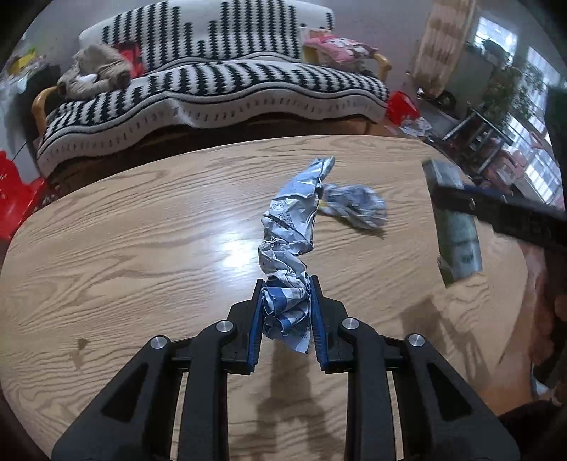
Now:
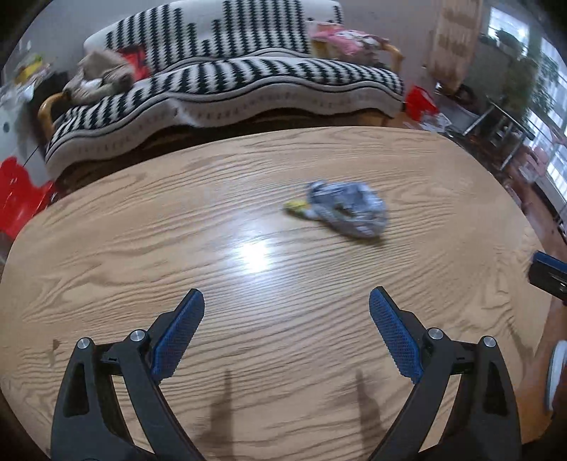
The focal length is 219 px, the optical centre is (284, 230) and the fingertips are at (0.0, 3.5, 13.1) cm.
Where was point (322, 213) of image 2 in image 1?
[337, 210]
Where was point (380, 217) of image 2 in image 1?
[382, 213]
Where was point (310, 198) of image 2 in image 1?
[326, 197]
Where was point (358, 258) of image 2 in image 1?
[366, 245]
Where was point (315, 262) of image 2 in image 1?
[335, 248]
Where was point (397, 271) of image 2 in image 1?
[398, 255]
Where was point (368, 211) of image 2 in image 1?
[373, 209]
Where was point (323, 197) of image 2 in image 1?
[337, 197]
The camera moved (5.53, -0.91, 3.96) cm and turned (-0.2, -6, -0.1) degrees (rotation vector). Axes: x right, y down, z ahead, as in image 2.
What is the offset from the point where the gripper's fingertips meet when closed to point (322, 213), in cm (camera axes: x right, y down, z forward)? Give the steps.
Match in image 1: (337, 210)
Lens distortion: small
With the camera's turn undone = (337, 210) rotated by (0.2, 6, 0.1) degrees = (362, 209)
Parallax in x = 362 - 322 = 40 px
Pixels from centre = 362 - 284 = 78 px
Depth = (focal length × move right - pixels from centre × move ahead) / parallax = (219 × 5.53 - 78 × 3.96) / 40 = (1211.07 - 308.88) / 40 = 902.19 / 40 = 22.6 cm
Right of the camera = (x - centre x) × depth / focal length = (322 - 284) × 22.6 / 219 = 3.9 cm
Down from the camera = (y - centre y) × depth / focal length = (213 - 230) × 22.6 / 219 = -1.8 cm
Offset = (right, down, depth) - fingertips = (3.9, -1.8, 22.6) - (0.0, 3.5, 13.1) = (3.9, -5.3, 9.5) cm
Would closing now pinch that exact spot? no
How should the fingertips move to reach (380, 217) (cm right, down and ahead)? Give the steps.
Match in image 1: (382, 213)
Lens distortion: too large to triangulate
Estimated depth ≈ 20.2 cm
Right of the camera ≈ 9.5 cm
Down from the camera ≈ -1.3 cm
Offset = (right, down, depth) - fingertips = (9.5, -1.3, 20.2) - (0.0, 3.5, 13.1) = (9.5, -4.8, 7.1) cm
Would closing now pinch that exact spot? no
